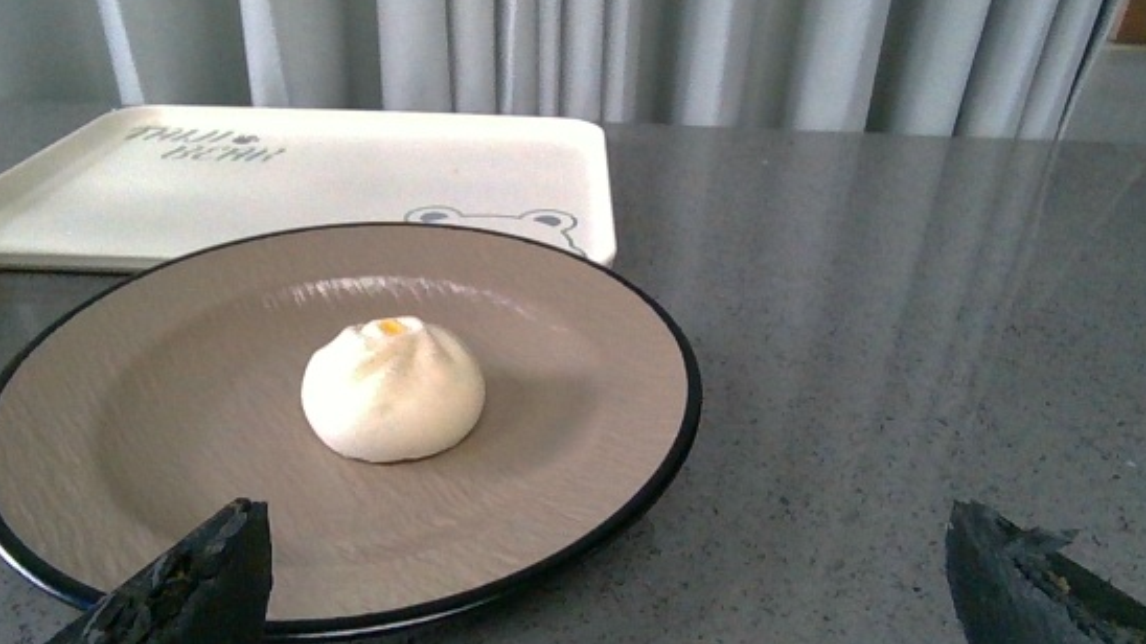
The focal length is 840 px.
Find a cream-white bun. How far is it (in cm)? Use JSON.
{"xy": [394, 389], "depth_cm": 25.5}
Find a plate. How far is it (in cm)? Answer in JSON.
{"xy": [149, 412], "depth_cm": 27.8}
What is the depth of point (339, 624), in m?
0.182
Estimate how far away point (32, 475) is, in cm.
22.6
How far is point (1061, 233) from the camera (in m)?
0.511
